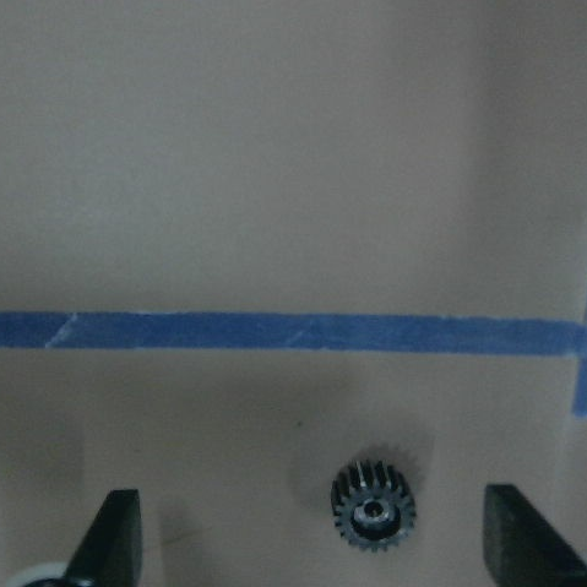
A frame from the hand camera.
If the gripper were to line up with the gear @ (374, 507), would it shift left or right? Tell me briefly. -> It's right for the gear @ (374, 507).
